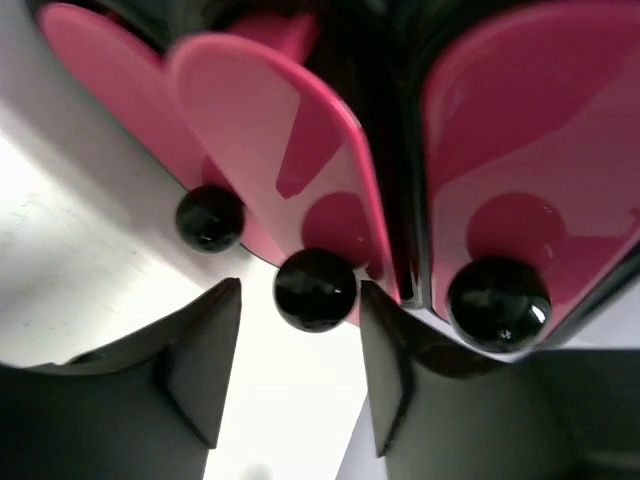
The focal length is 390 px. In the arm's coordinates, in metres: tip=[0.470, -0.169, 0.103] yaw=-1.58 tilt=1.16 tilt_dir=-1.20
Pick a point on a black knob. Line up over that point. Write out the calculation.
Black knob: at (314, 287)
Going straight down, the gripper lands at: (134, 239)
Offset right in the image ≈ -0.012 m, after correcting for the viewing angle (in raw pixels, the point is right of the landing spot)
Offset up in the image ≈ 0.013 m, after correcting for the viewing angle (in raw pixels, the point is below the landing spot)
Image right, in the arm's axes = (cos(yaw), sin(yaw)) = (cos(-1.58), sin(-1.58)) = (-0.009, -1.000)
Image up, in the arm's axes = (-sin(yaw), cos(yaw)) = (1.000, -0.009)
Move = offset right * image right + offset up * image up = -0.012 * (-0.009, -1.000) + 0.013 * (1.000, -0.009) = (0.013, 0.012) m
Target = tip + move = (0.470, -0.169) + (0.013, 0.012) = (0.483, -0.157) m
Distance to move = sqrt(0.013^2 + 0.012^2) = 0.018 m
Lined up before moving (within 0.02 m)? 0.018 < 0.02, so yes
